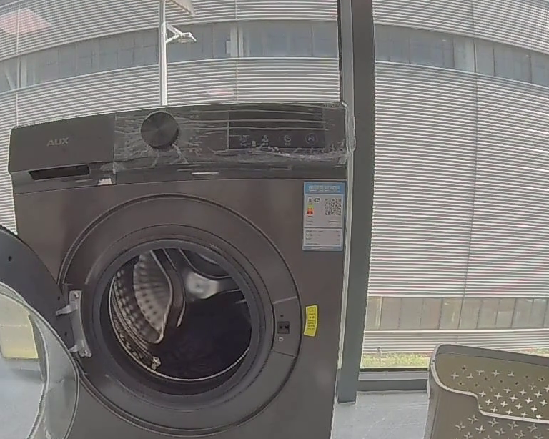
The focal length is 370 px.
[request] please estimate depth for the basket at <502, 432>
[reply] 56.2 cm
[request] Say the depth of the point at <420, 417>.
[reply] 104.6 cm
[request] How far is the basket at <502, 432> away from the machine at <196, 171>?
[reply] 71.6 cm
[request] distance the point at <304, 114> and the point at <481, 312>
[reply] 111.7 cm
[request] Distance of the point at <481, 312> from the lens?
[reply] 127.5 cm
